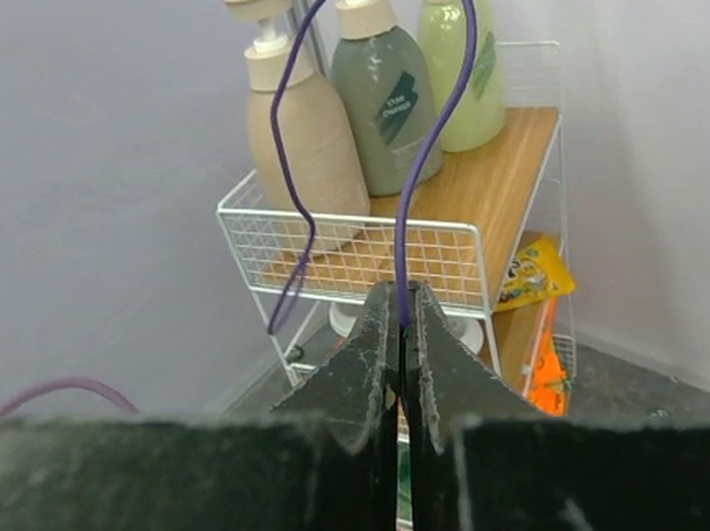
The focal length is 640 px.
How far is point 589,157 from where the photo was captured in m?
0.754

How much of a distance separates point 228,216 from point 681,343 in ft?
2.138

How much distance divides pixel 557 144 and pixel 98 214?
566 mm

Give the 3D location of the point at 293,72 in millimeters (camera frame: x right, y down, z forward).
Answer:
(-42, -133, 437)

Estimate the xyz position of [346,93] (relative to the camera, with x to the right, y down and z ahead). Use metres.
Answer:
(-0.007, -0.137, 0.503)

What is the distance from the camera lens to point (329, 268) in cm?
50.5

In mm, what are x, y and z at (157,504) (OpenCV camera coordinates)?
(-10, 12, 34)

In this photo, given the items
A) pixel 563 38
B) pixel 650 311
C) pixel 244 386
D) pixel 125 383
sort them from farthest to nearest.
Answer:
pixel 244 386, pixel 125 383, pixel 650 311, pixel 563 38

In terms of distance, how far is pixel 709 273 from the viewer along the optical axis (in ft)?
2.422

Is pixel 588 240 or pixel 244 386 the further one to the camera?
pixel 244 386

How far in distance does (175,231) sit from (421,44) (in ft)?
1.587

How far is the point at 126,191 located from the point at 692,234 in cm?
69.3

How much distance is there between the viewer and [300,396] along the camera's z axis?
8.8 centimetres

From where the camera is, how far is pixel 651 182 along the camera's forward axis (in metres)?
0.716

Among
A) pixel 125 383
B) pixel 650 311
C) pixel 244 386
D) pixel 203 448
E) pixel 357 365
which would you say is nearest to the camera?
pixel 203 448

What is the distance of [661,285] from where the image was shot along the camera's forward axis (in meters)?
0.796

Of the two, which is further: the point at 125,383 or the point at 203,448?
the point at 125,383

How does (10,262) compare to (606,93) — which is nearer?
(606,93)

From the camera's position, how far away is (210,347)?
3.290 feet

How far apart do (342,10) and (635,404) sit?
63.3cm

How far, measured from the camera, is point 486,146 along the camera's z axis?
1.941 feet

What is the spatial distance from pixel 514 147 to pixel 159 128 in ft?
1.551

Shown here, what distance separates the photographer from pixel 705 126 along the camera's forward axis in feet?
2.077
